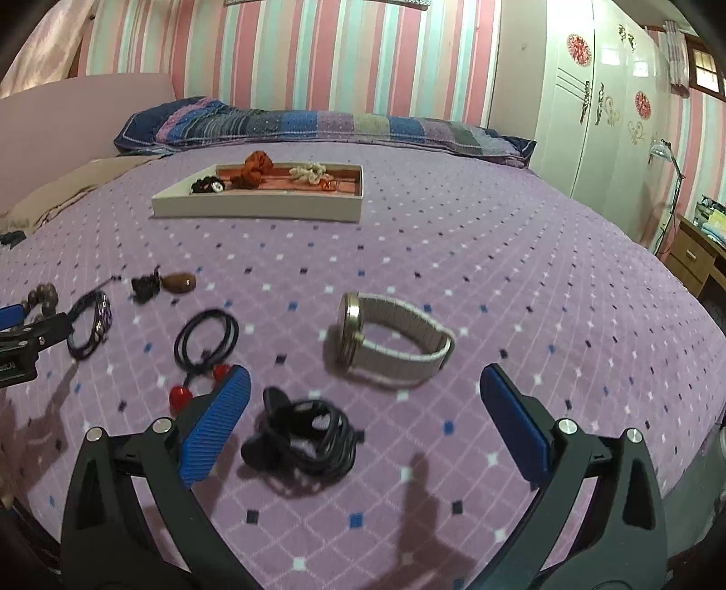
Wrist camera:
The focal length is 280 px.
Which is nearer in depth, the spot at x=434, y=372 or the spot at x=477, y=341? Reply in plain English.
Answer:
Between the spot at x=434, y=372 and the spot at x=477, y=341, the one more in the foreground is the spot at x=434, y=372.
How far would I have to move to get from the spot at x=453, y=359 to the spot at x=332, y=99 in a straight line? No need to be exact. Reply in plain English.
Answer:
The vector from the spot at x=453, y=359 to the spot at x=332, y=99 has a length of 188 cm.
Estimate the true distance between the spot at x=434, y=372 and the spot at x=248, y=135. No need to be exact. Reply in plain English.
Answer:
The actual distance between the spot at x=434, y=372 and the spot at x=248, y=135 is close to 127 cm.
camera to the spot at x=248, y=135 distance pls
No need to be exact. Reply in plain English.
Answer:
From the lens, the spot at x=248, y=135 is about 105 cm away.
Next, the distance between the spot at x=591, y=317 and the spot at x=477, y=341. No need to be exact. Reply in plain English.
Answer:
The distance from the spot at x=591, y=317 to the spot at x=477, y=341 is 17 cm.
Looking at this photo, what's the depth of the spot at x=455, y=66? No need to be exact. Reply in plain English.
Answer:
Relative to the camera, the spot at x=455, y=66 sits at a depth of 139 cm.
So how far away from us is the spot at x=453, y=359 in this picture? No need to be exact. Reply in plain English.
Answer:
The depth at the spot at x=453, y=359 is 19 cm.
